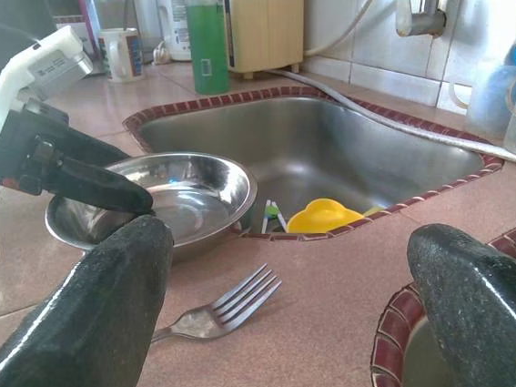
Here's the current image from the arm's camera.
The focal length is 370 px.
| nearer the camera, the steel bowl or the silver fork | silver fork |
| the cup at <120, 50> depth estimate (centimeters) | 69.5 |
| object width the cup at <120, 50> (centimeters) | 7.2 |
